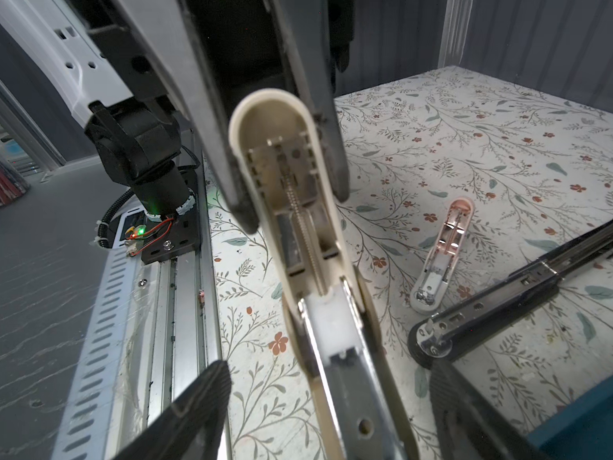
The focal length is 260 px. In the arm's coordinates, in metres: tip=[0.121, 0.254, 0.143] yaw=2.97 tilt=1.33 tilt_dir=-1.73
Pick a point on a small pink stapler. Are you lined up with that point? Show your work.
Small pink stapler: at (442, 256)
Going straight down, the gripper lands at: (327, 374)
Gap right in the image: about 0.108 m
Gap up in the image: about 0.140 m
Image right, in the arm's axes = (cos(yaw), sin(yaw)) = (cos(2.97), sin(2.97)) = (-0.985, 0.171)
Image up, in the arm's axes = (-sin(yaw), cos(yaw)) = (-0.171, -0.985)
Move = gap right * image right + gap up * image up = 0.108 * (-0.985, 0.171) + 0.140 * (-0.171, -0.985) = (-0.130, -0.119) m
New position = tip + move = (0.121, 0.254) + (-0.130, -0.119) = (-0.009, 0.135) m
Length of the move = sqrt((-0.130)^2 + (-0.119)^2) = 0.176 m
Lined up (within 0.02 m)? 0.176 >= 0.02, so no
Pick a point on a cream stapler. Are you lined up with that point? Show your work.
Cream stapler: at (290, 223)
Going straight down, the gripper lands at: (327, 374)
Gap right in the image: about -0.007 m
Gap up in the image: about 0.021 m
Image right, in the arm's axes = (cos(yaw), sin(yaw)) = (cos(2.97), sin(2.97)) = (-0.985, 0.171)
Image up, in the arm's axes = (-sin(yaw), cos(yaw)) = (-0.171, -0.985)
Move = gap right * image right + gap up * image up = -0.007 * (-0.985, 0.171) + 0.021 * (-0.171, -0.985) = (0.003, -0.022) m
New position = tip + move = (0.121, 0.254) + (0.003, -0.022) = (0.124, 0.232) m
Length of the move = sqrt(0.003^2 + (-0.022)^2) = 0.022 m
Lined up (within 0.02 m)? 0.022 >= 0.02, so no
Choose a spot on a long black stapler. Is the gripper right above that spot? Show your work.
Long black stapler: at (538, 281)
Going straight down, the gripper lands at: (327, 374)
Gap right in the image: about 0.176 m
Gap up in the image: about 0.103 m
Image right, in the arm's axes = (cos(yaw), sin(yaw)) = (cos(2.97), sin(2.97)) = (-0.985, 0.171)
Image up, in the arm's axes = (-sin(yaw), cos(yaw)) = (-0.171, -0.985)
Move = gap right * image right + gap up * image up = 0.176 * (-0.985, 0.171) + 0.103 * (-0.171, -0.985) = (-0.191, -0.071) m
New position = tip + move = (0.121, 0.254) + (-0.191, -0.071) = (-0.070, 0.183) m
Length of the move = sqrt((-0.191)^2 + (-0.071)^2) = 0.204 m
Lined up (within 0.02 m)? 0.204 >= 0.02, so no
